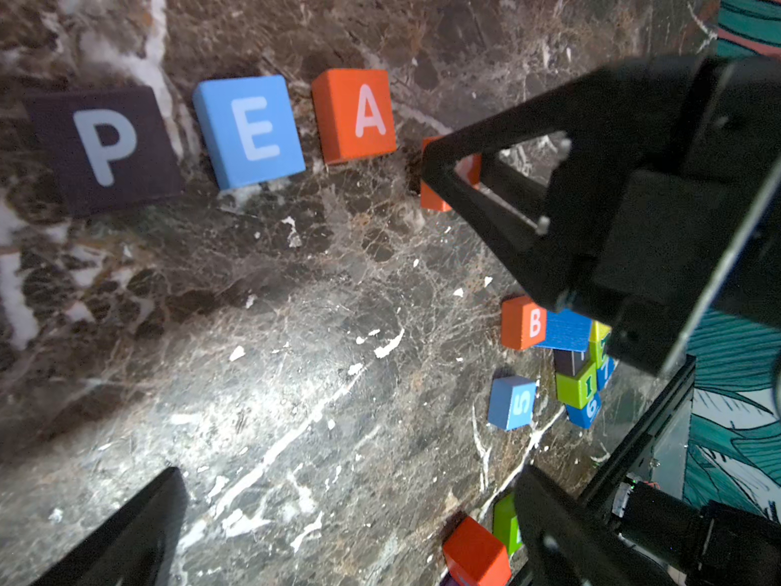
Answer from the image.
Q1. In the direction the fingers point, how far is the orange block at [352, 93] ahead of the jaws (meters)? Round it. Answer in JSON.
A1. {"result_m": 0.09}

